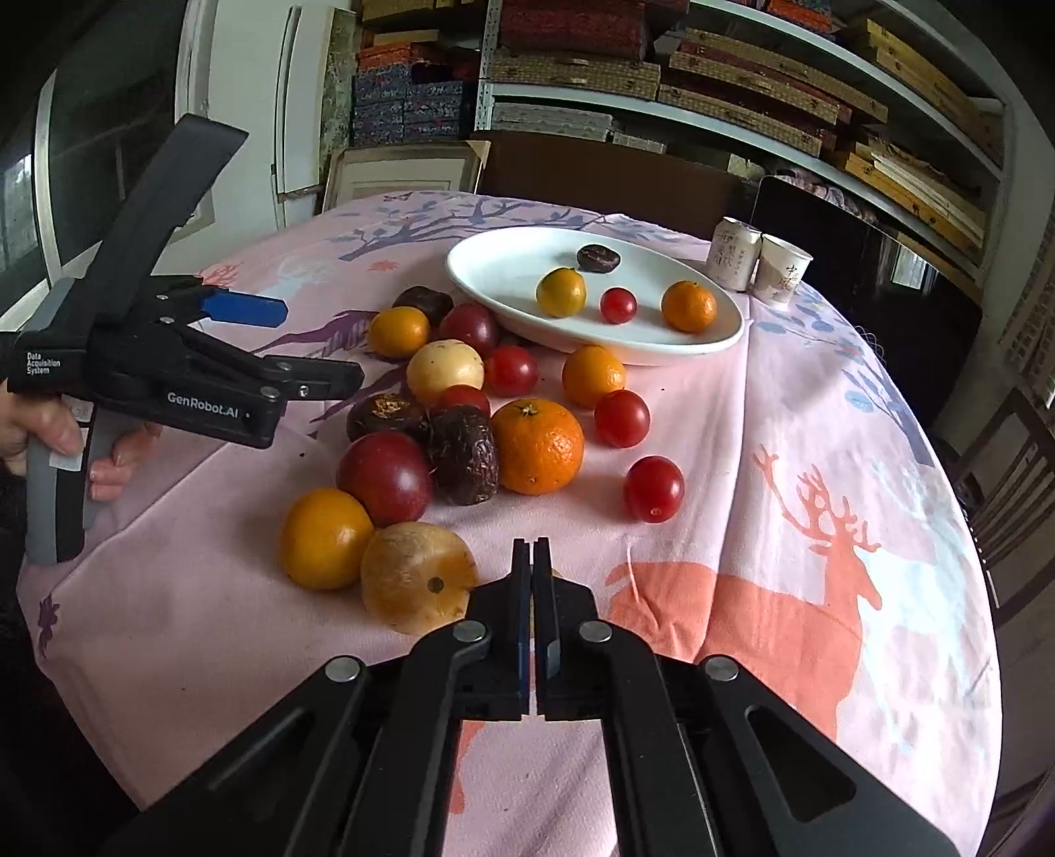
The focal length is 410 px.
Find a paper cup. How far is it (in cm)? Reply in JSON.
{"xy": [782, 265], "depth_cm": 39.4}
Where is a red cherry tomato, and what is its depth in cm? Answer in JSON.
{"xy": [653, 486], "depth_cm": 16.9}
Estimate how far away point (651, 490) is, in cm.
16.9
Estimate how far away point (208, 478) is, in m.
0.17
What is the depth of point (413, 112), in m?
1.09
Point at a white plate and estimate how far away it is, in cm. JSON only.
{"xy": [500, 265], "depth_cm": 35.8}
